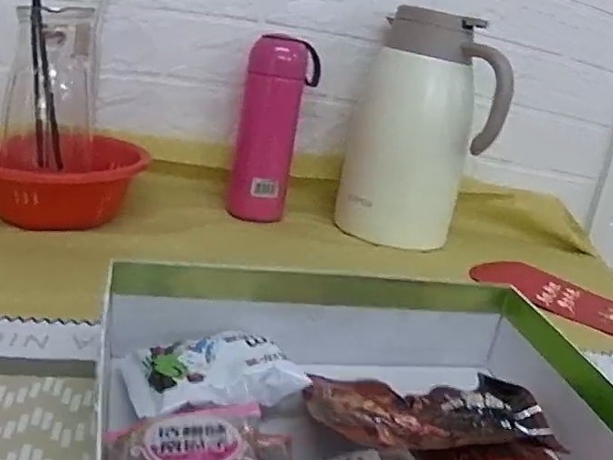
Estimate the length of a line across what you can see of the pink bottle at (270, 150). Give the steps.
Physical span ≈ 20.0 cm
Opposite edges: (259, 221), (289, 37)
Apparent span = √((289 - 259)² + (221 - 37)²) = 186 px
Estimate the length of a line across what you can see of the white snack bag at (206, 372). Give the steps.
Physical span ≈ 9.9 cm
Opposite edges: (124, 380), (293, 364)
Apparent span = √((293 - 124)² + (380 - 364)²) = 170 px
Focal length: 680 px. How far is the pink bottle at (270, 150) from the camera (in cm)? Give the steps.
Depth = focal length · physical span / apparent span = 680 · 20.0 / 186 = 73.1 cm
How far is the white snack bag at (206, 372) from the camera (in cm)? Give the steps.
Depth = focal length · physical span / apparent span = 680 · 9.9 / 170 = 39.6 cm
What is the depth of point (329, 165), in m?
0.783
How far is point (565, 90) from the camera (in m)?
0.826
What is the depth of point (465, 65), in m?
0.674
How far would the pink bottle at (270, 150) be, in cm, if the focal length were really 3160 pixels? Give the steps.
Depth = focal length · physical span / apparent span = 3160 · 20.0 / 186 = 339.8 cm
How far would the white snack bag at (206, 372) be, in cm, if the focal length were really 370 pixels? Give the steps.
Depth = focal length · physical span / apparent span = 370 · 9.9 / 170 = 21.5 cm
